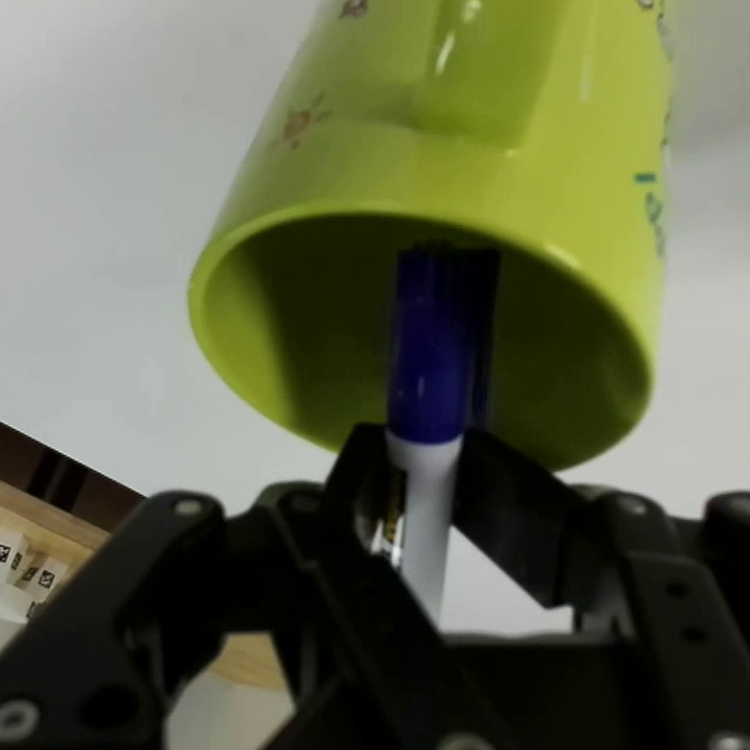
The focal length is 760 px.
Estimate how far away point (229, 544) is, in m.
0.12
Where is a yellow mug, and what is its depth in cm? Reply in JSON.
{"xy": [467, 121], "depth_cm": 11.6}
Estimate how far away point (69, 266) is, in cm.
33.2
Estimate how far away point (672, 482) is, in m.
0.33
